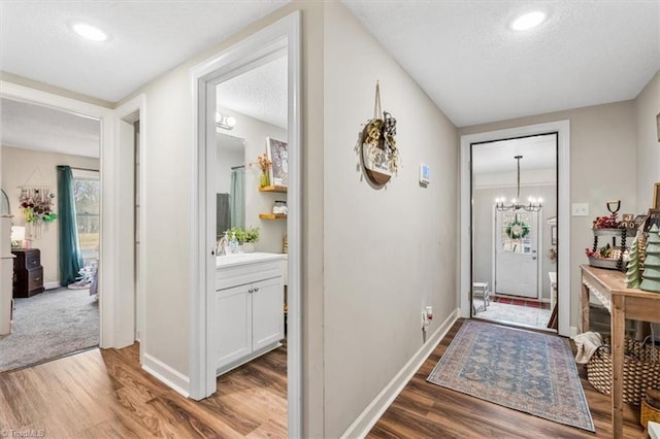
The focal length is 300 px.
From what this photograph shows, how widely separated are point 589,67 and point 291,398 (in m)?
2.94

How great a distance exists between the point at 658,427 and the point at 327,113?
163 cm

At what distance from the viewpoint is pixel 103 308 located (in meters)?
2.79

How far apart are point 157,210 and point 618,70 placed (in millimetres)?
3597

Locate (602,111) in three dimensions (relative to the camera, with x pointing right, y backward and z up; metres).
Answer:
(2.60, -2.89, 1.03)

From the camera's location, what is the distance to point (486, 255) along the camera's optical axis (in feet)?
20.4

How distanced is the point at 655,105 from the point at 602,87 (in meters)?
0.38

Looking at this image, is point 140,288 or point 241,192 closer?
point 140,288

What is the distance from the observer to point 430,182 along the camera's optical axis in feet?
9.02

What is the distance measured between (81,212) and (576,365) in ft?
25.9

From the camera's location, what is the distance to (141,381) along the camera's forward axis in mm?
2217

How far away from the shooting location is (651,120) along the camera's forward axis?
2.38 m

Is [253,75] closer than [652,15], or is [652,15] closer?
[652,15]

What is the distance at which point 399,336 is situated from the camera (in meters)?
2.12

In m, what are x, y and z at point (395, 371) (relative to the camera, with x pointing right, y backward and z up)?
(0.44, -2.06, -1.03)

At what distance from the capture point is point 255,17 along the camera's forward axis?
5.38 feet

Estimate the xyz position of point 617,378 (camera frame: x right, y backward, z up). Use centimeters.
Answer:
(148, -157, -82)

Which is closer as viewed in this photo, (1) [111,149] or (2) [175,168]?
(2) [175,168]

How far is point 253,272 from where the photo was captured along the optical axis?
254 centimetres

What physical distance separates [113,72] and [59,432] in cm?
235

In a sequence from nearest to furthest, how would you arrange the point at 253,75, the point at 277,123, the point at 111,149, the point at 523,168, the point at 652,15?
1. the point at 652,15
2. the point at 253,75
3. the point at 111,149
4. the point at 277,123
5. the point at 523,168

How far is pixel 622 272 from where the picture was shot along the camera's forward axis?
2.12m

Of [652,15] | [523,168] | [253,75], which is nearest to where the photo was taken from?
[652,15]
